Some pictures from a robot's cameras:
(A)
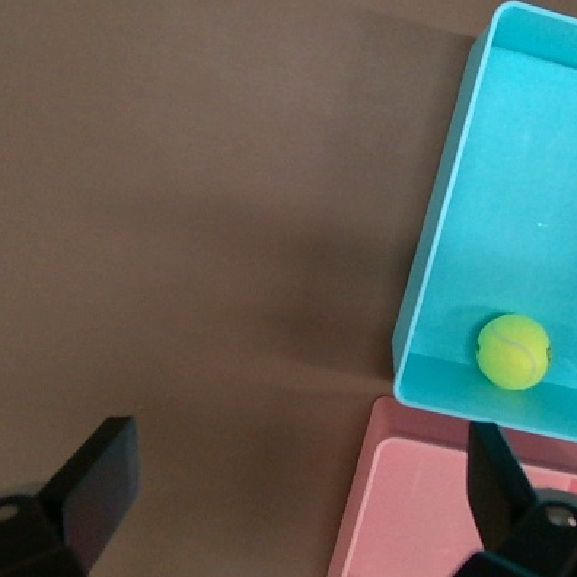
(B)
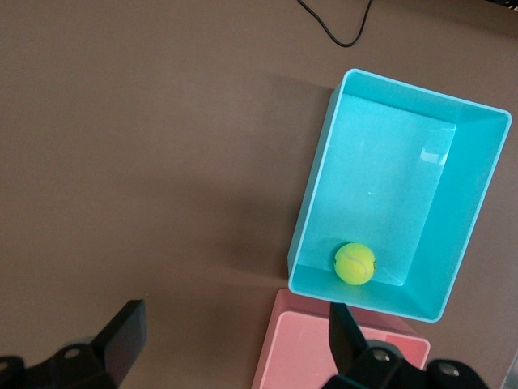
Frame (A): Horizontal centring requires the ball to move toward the left.
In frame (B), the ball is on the right.
